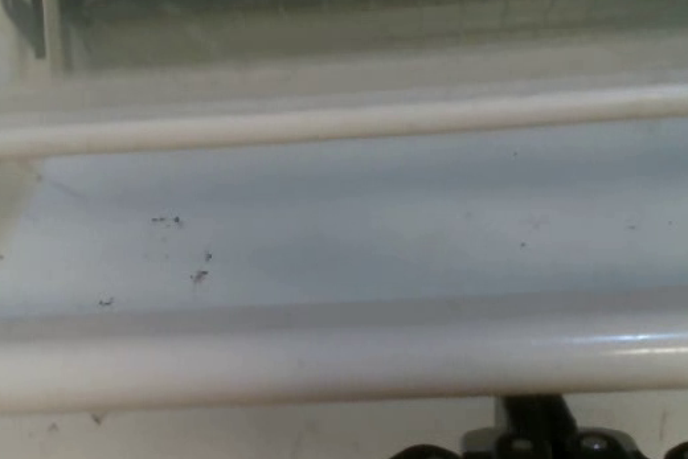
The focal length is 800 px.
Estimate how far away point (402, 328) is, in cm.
14.6
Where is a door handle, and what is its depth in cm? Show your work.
Location: (356, 361)
Edge pixels: (380, 302), (384, 398)
Size in pixels = √((384 - 380)² + (398 - 302)²) = 96 px
Physical size ≈ 1.8 cm
Depth = focal length · physical size / size in pixels = 800 · 1.8 / 96 = 15.0 cm
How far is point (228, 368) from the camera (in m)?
0.15
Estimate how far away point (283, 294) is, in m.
0.30
